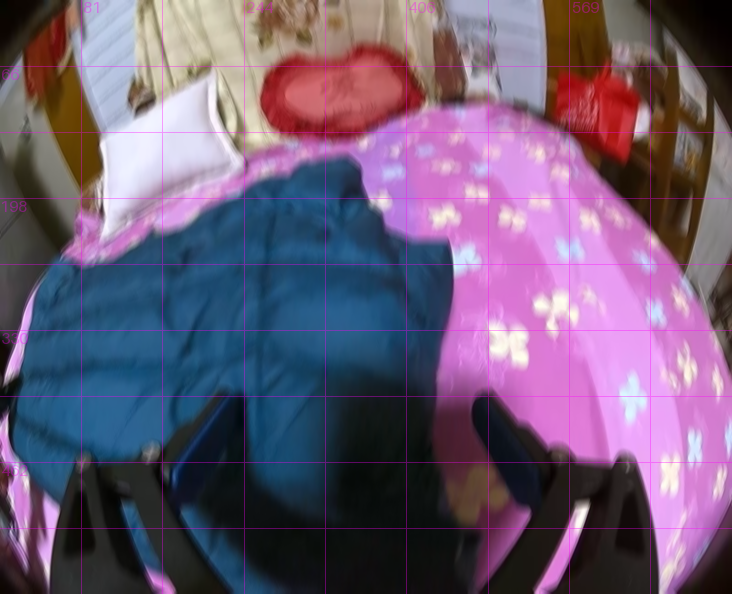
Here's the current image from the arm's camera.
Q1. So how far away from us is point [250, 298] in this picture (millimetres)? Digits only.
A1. 143

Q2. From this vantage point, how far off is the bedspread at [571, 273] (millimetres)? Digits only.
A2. 204

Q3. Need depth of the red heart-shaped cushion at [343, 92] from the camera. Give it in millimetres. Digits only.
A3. 566

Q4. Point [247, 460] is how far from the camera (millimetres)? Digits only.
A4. 96

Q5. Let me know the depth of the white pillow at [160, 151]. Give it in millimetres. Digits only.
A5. 473

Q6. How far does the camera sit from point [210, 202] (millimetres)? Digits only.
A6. 422

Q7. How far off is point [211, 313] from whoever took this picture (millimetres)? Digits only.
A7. 145

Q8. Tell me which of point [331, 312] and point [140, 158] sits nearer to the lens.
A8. point [331, 312]

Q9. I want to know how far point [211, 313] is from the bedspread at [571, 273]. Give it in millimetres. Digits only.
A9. 296

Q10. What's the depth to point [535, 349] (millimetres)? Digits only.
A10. 171

